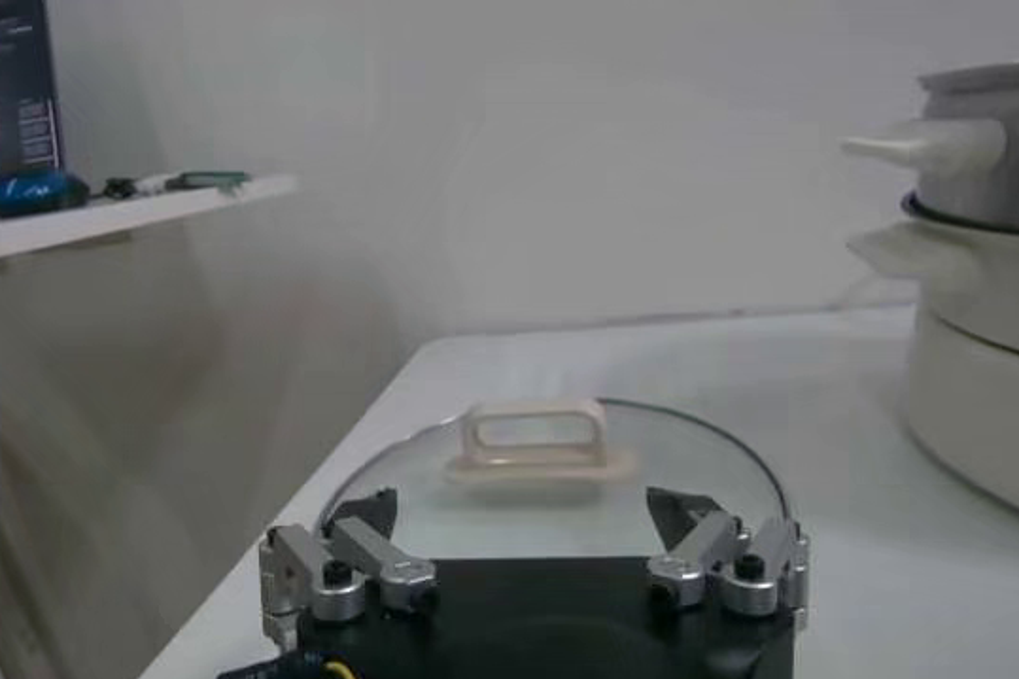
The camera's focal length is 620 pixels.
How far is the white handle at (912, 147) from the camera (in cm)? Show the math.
Physical span ≈ 7.8 cm
Endpoints: (842, 147), (1004, 147)
Apparent span = 1004 - 842 = 162 px
Depth = focal length · physical span / apparent span = 620 · 7.8 / 162 = 29.9 cm
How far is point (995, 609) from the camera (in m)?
0.268
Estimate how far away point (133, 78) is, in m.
0.705
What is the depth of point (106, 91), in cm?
71.6
